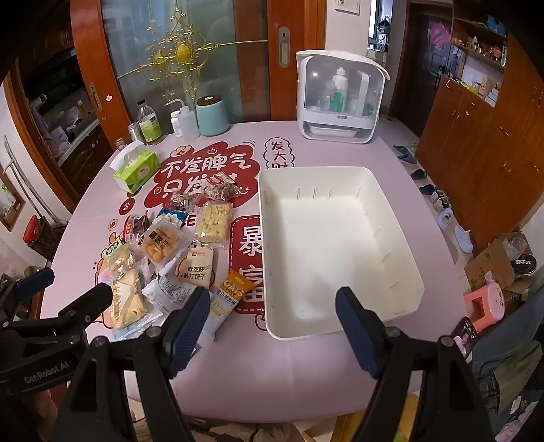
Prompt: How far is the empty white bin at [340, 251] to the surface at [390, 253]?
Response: 99 millimeters.

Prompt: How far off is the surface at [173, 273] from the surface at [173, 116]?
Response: 609 millimeters.

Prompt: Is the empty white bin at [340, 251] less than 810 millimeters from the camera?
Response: Yes.

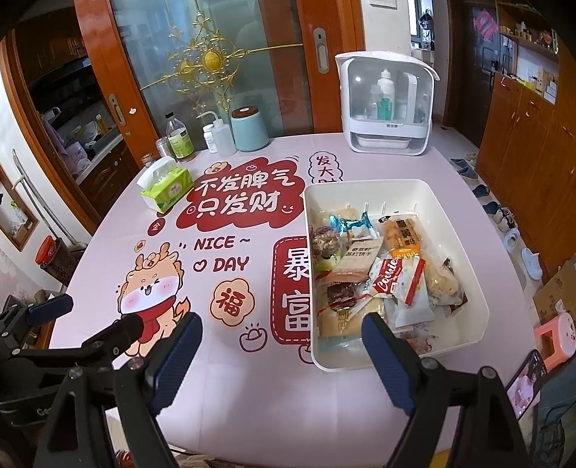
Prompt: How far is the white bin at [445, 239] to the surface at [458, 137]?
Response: 2907 millimeters.

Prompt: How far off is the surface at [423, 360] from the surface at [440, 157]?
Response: 744 millimeters.

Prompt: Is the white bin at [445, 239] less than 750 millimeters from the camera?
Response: Yes.

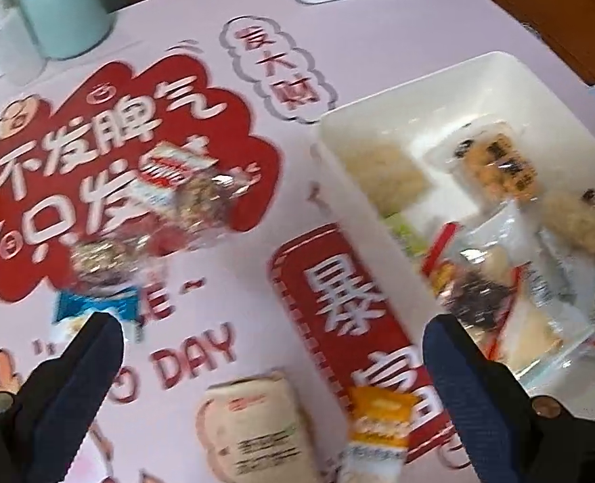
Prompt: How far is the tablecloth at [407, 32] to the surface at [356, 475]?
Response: 513 millimeters.

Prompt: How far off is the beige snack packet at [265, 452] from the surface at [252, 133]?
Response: 298 millimeters.

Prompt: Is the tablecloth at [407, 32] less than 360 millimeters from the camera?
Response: No.

